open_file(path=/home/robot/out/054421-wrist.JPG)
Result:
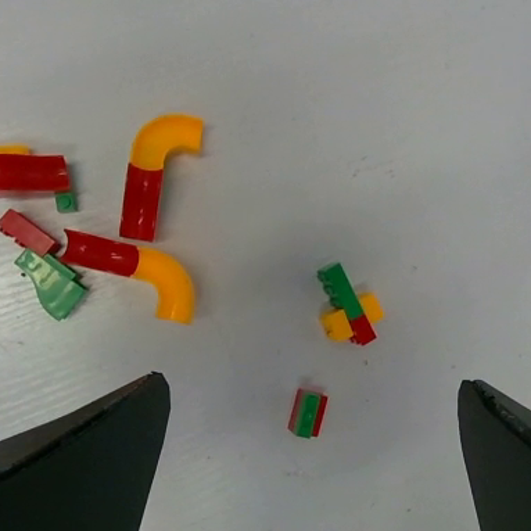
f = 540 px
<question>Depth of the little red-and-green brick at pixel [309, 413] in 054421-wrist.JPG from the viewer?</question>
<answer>About 11.7 in.</answer>
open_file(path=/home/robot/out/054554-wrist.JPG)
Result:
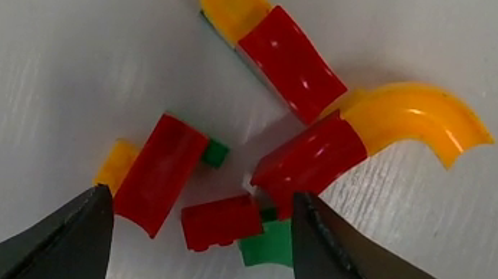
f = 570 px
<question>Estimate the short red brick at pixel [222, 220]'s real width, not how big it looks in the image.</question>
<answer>About 0.6 in.</answer>
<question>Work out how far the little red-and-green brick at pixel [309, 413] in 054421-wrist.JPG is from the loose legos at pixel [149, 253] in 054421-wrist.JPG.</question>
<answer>About 4.6 in.</answer>
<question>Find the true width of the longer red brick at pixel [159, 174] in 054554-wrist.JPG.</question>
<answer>About 0.6 in.</answer>
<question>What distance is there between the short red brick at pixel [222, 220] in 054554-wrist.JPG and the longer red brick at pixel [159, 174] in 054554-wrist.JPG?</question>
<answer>About 1.0 in.</answer>
